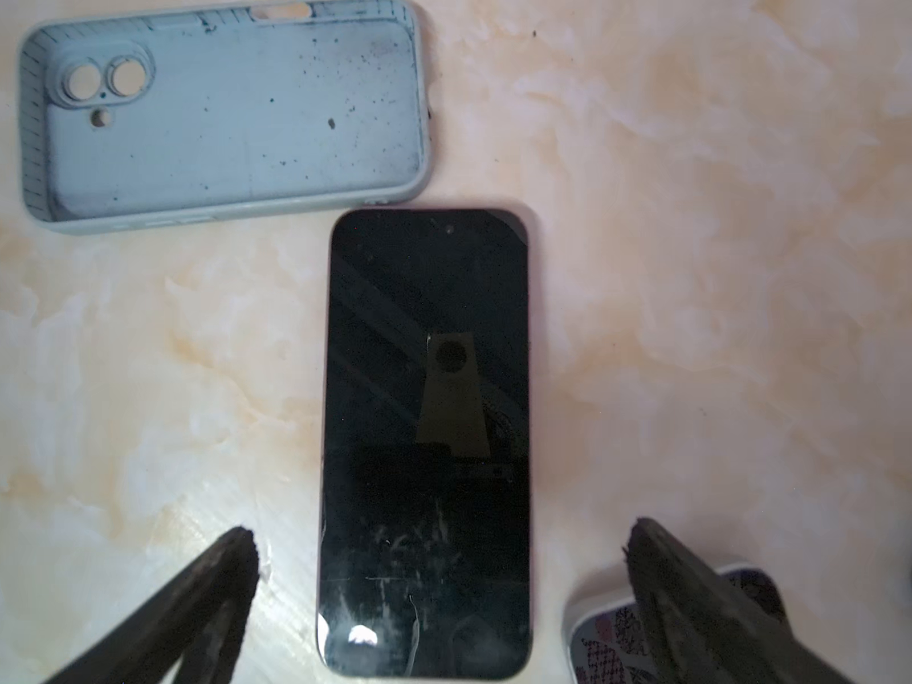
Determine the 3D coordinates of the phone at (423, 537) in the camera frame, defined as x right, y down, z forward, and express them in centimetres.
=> (-0.5, 6.6, 12.7)
